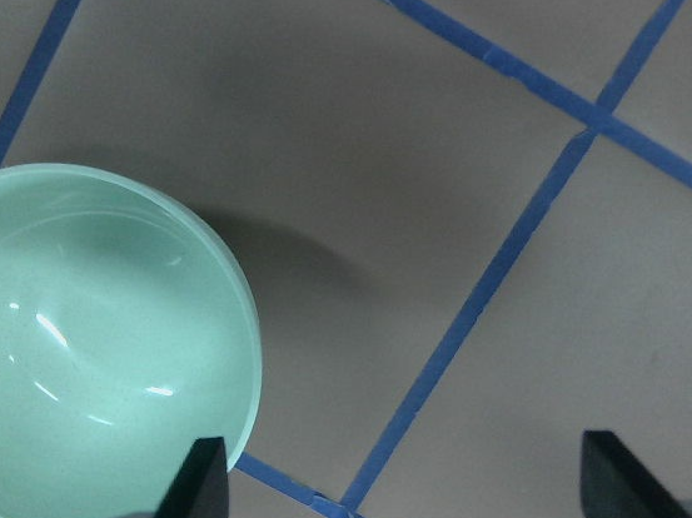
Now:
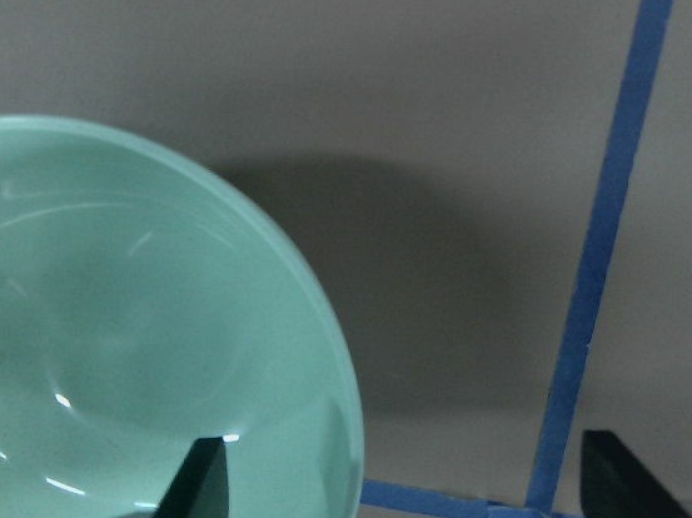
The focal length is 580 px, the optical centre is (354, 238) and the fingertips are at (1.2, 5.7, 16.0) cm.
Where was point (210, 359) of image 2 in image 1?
[165, 335]
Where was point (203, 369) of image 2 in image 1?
[158, 340]
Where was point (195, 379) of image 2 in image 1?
[150, 345]
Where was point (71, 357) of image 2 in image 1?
[71, 304]
